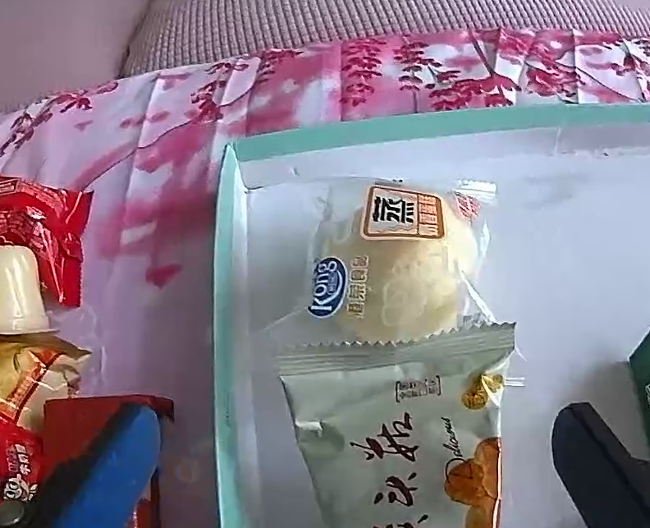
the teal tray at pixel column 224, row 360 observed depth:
16 centimetres
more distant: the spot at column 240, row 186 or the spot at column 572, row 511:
the spot at column 240, row 186
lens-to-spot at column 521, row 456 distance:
15 centimetres
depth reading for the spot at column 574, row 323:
18 centimetres
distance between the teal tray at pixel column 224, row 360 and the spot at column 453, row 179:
14 centimetres
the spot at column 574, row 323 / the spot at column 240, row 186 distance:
16 centimetres
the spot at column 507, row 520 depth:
14 centimetres
